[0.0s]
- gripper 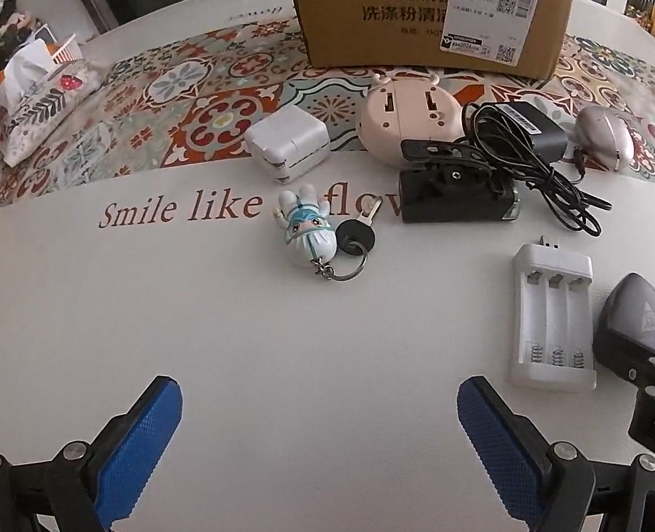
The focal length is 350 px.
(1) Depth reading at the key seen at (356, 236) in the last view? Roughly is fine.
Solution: 191 millimeters.
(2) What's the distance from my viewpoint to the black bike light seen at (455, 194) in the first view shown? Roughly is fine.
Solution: 175 millimeters.
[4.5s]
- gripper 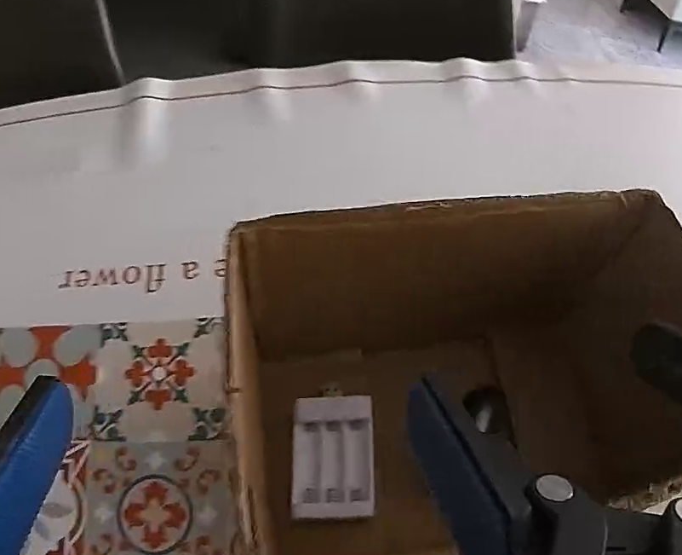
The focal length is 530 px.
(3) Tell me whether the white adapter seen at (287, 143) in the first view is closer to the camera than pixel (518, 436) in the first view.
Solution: No.
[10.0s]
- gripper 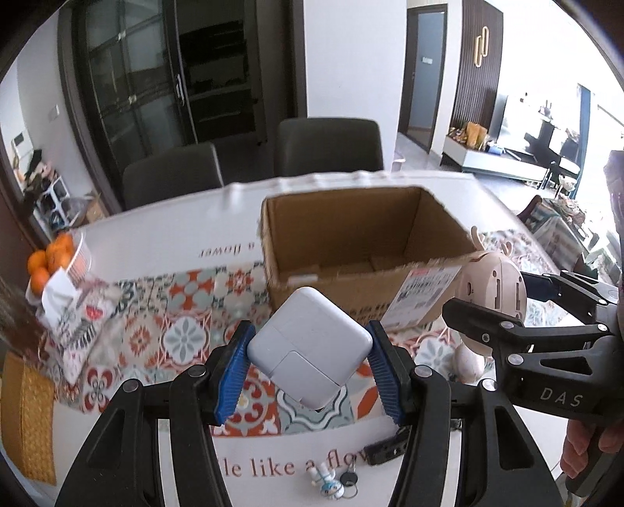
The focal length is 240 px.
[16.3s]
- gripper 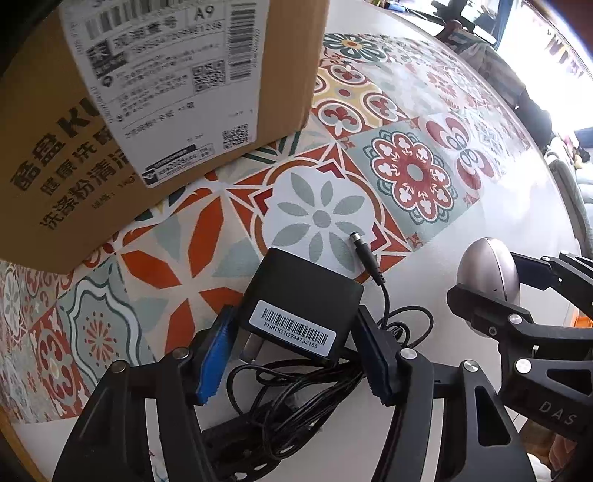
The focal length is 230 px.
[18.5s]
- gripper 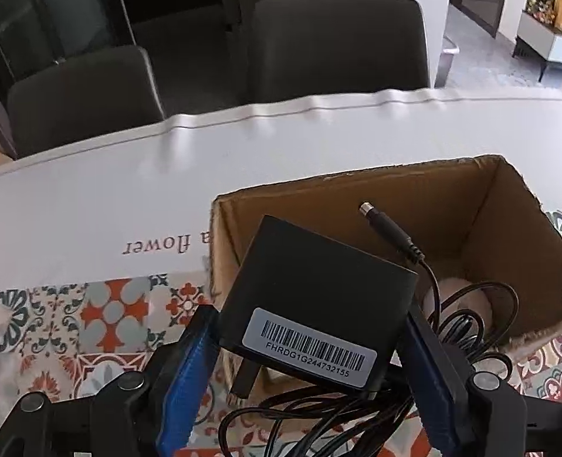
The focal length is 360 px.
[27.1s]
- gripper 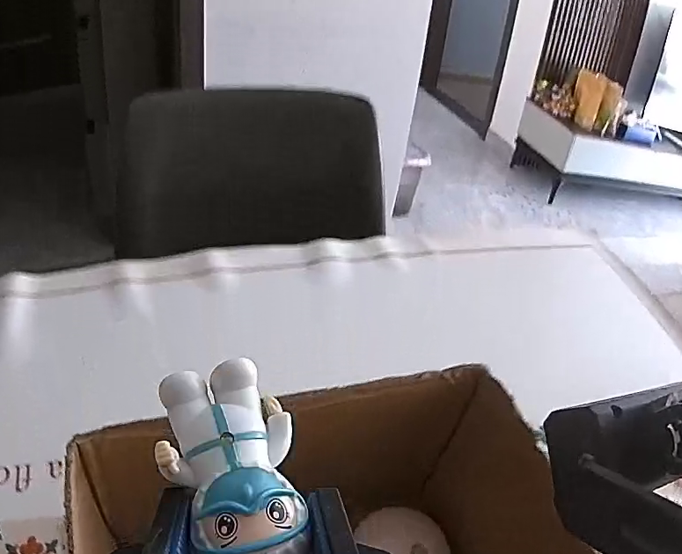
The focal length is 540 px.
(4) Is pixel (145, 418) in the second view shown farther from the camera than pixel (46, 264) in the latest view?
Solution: No.
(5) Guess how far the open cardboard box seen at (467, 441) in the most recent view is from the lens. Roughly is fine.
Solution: 325 millimeters.
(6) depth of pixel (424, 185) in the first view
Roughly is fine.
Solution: 179 millimeters.
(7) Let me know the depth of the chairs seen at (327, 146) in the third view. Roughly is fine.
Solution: 741 millimeters.
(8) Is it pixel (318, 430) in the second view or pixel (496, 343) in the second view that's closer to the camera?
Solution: Pixel (318, 430) in the second view.
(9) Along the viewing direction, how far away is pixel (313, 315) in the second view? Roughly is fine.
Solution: 301 millimeters.
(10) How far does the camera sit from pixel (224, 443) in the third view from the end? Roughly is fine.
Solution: 83 millimeters.
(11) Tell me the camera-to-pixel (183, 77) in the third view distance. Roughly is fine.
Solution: 938 millimeters.
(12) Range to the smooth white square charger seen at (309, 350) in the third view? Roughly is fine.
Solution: 95 millimeters.
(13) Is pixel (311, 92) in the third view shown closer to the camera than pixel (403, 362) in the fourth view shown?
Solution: No.
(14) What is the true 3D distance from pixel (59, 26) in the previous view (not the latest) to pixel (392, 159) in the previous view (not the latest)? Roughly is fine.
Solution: 1534 millimeters.
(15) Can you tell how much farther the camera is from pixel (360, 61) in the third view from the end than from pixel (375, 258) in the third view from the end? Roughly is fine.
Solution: 54 millimeters.
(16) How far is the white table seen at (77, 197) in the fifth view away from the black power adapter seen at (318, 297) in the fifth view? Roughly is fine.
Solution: 511 millimeters.
